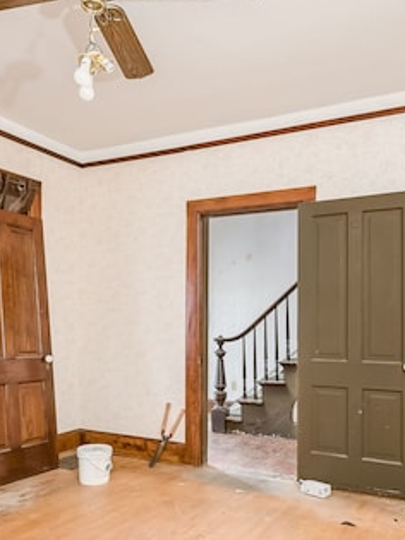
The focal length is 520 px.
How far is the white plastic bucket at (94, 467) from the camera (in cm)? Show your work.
Endpoints: (94, 443), (94, 486)
True size ≈ 32.9 cm
Size in pixels = 486 - 443 = 43 px
Distance = focal length × true size / size in pixels = 520 × 32.9 / 43 = 397.9 cm
